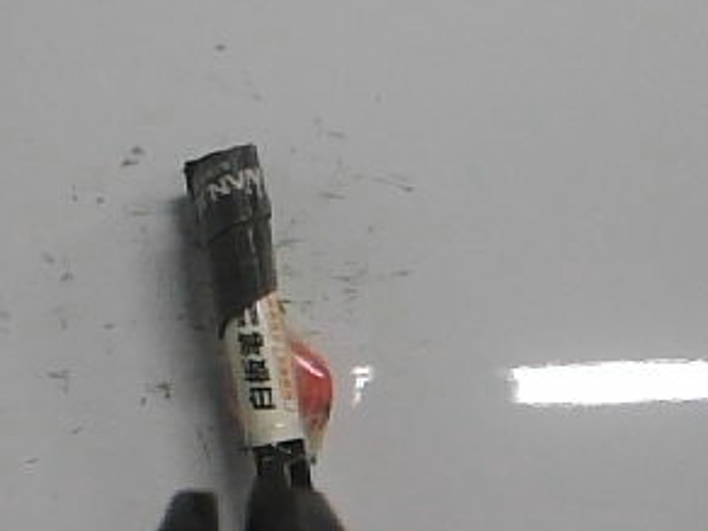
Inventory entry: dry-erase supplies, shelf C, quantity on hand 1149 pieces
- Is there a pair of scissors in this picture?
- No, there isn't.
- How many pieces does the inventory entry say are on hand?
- 1149 pieces
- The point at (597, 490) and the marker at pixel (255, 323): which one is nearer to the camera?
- the marker at pixel (255, 323)
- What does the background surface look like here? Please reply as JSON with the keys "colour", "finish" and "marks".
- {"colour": "light grey or white", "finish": "glossy", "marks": "scattered dark smudges"}
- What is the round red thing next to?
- It is next to the black and white marker, partly hidden behind it.
